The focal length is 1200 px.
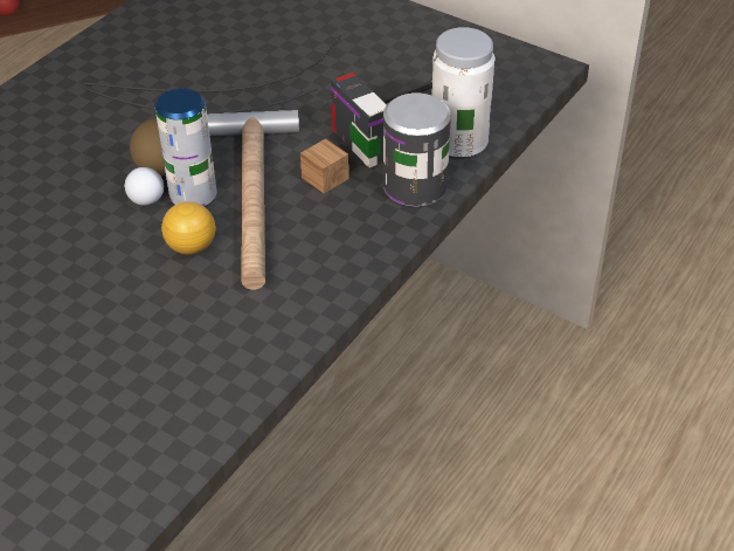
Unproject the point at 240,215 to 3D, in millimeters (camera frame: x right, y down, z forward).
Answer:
(-142, -67, 1353)

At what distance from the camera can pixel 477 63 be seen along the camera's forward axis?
1329 mm

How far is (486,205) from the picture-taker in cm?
205.0

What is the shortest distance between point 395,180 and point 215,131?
0.799ft

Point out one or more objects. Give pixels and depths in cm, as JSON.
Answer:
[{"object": "can", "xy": [186, 146], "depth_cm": 129.3}, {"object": "ball", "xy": [144, 186], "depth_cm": 133.6}, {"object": "cube", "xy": [324, 165], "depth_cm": 135.4}]

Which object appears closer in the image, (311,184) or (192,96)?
(192,96)

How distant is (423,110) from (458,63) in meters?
0.070

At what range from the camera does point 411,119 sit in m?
1.297

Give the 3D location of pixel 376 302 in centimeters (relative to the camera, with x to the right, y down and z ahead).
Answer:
(1.1, 2.8, 126.9)

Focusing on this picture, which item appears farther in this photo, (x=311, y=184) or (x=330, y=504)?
(x=330, y=504)

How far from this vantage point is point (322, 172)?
4.452 ft

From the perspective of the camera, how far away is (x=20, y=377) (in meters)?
1.188

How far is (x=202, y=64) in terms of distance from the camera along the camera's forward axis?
1.561 metres

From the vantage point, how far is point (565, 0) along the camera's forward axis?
170.3cm

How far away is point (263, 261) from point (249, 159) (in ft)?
0.537

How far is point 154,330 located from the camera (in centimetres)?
123.0

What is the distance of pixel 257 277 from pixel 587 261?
880 mm

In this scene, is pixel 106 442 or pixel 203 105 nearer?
pixel 106 442
